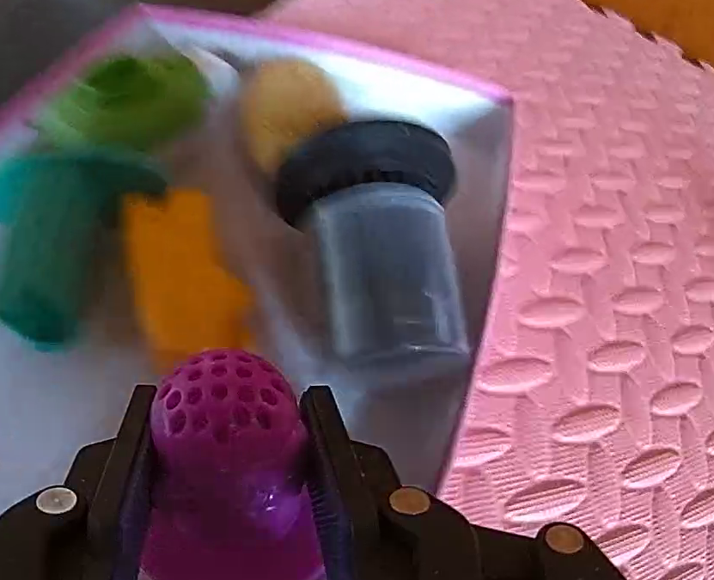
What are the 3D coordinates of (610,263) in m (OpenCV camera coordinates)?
(0.110, -0.010, 0.208)

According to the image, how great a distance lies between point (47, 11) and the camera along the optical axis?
364 mm

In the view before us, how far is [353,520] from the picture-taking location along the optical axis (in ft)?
0.248

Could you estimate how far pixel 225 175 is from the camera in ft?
0.660

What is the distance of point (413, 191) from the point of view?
144mm

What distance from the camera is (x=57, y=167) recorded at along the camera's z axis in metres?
0.148

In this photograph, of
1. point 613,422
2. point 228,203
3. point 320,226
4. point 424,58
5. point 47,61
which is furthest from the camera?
point 47,61

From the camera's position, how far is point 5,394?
0.138 meters

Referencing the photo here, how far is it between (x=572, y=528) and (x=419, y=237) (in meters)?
0.086

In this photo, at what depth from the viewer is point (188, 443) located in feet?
0.299

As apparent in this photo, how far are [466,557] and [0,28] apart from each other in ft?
1.653

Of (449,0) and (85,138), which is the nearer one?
(85,138)

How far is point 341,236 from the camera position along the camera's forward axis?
14.2cm

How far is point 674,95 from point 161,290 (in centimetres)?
34.6

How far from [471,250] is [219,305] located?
3.94 inches

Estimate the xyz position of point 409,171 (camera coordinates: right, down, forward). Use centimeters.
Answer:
(1.6, -3.3, 14.7)

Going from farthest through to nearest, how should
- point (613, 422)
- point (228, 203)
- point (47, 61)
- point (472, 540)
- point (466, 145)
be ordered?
point (47, 61) → point (466, 145) → point (228, 203) → point (613, 422) → point (472, 540)

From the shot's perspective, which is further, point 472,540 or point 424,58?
point 424,58

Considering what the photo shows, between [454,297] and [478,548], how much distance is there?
0.076 meters

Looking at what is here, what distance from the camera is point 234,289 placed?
0.463 feet

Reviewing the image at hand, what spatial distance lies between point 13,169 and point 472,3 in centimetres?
31.6

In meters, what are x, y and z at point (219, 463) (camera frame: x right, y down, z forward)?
(-0.024, 0.032, 0.090)

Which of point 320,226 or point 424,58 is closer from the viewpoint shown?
point 320,226
